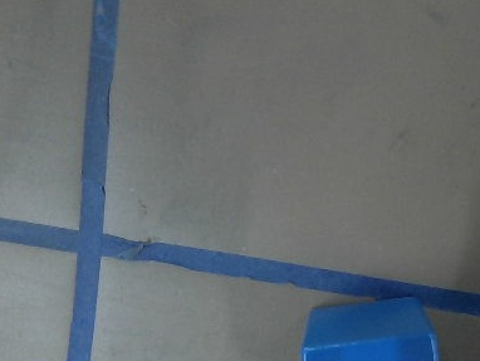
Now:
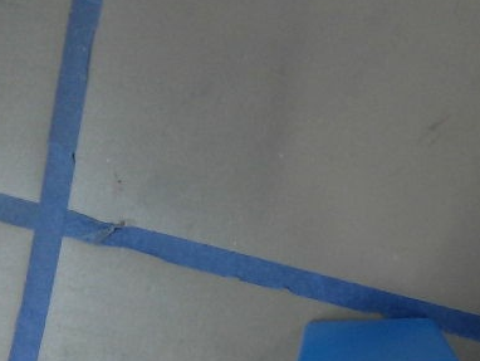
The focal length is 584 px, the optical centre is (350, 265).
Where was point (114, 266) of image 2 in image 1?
[146, 276]
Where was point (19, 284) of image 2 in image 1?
[69, 299]
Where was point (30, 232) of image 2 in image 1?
[74, 255]
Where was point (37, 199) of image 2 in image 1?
[77, 227]
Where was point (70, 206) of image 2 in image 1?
[105, 231]
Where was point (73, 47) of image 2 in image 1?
[94, 98]
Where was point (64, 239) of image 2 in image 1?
[103, 258]
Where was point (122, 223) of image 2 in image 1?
[149, 240]
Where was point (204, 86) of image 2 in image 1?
[205, 120]
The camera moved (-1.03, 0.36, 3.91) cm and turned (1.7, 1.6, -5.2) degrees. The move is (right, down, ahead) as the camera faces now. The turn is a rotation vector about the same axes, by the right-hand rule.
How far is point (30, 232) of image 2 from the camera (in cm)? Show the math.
In image 1: (74, 255)
Lens distortion: small
Without the rotation = (74, 255) rotated by (-1.7, -1.6, 5.2) degrees = (55, 246)
Shift in x = 55 - 30 = 25 px
Pixels from centre = 55 - 350 = -295 px
Depth = (focal length × move right - pixels from centre × move ahead) / shift = (584 × (-1.03) - (-295) × 3.91) / 25 = (-601.52 - (-1153.45)) / 25 = 551.93 / 25 = 22.1 cm
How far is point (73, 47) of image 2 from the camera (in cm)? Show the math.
In image 1: (94, 98)
Lens distortion: small
Without the rotation = (94, 98) rotated by (-1.7, -1.6, 5.2) degrees = (92, 91)
Shift in y = 91 - 47 = 44 px
Pixels from centre = 91 - 265 = -174 px
Depth = (focal length × move down - pixels from centre × move ahead) / shift = (584 × 0.36 - (-174) × 3.91) / 44 = (210.24 - (-680.34)) / 44 = 890.58 / 44 = 20.2 cm
